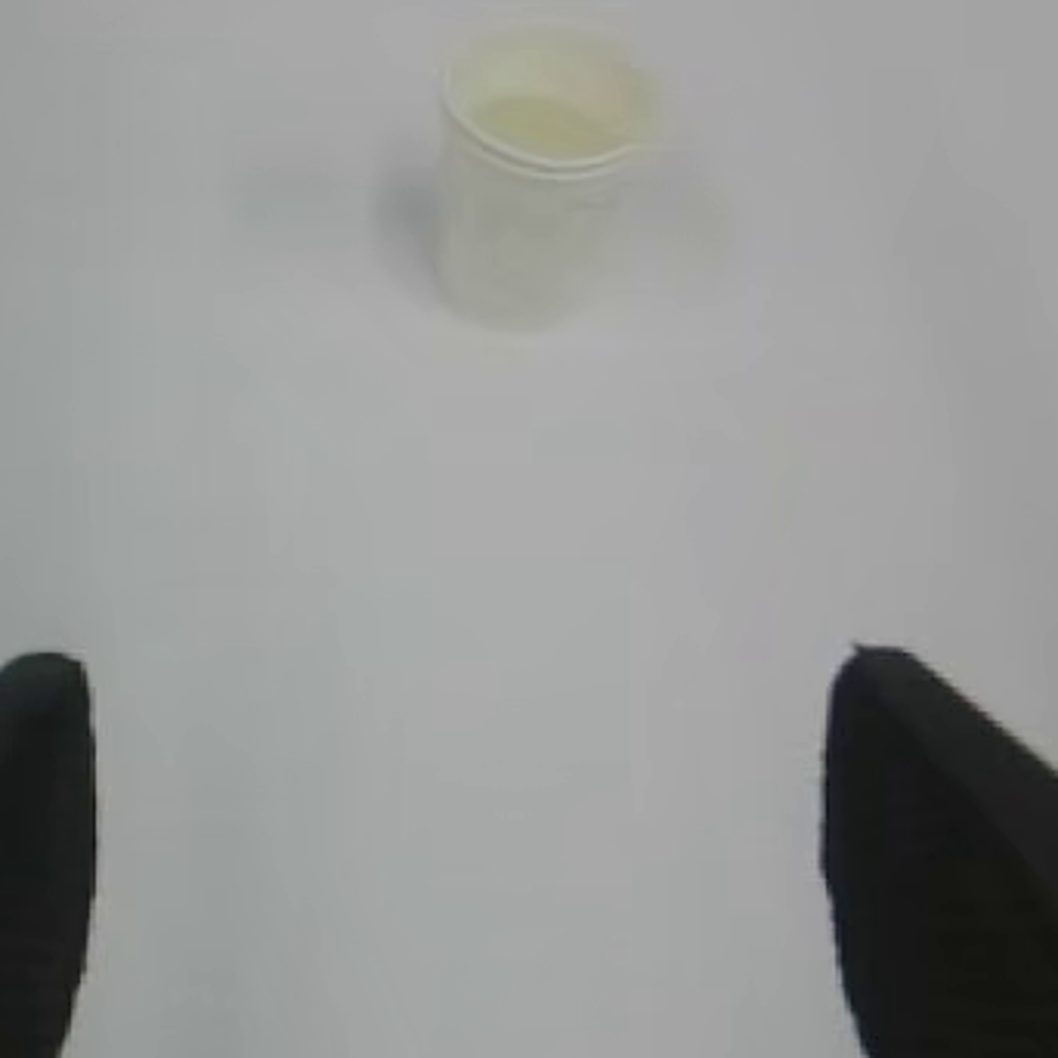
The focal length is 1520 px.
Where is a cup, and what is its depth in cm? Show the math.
Pixel: (546, 103)
Edge pixels: (543, 324), (550, 27)
Size in pixels = √((550 - 543)² + (324 - 27)²) = 297 px
Actual size ≈ 9.9 cm
Depth = focal length · actual size / size in pixels = 1520 · 9.9 / 297 = 50.7 cm
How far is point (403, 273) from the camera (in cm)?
53.5
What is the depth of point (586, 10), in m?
0.654
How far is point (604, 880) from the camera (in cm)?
39.4
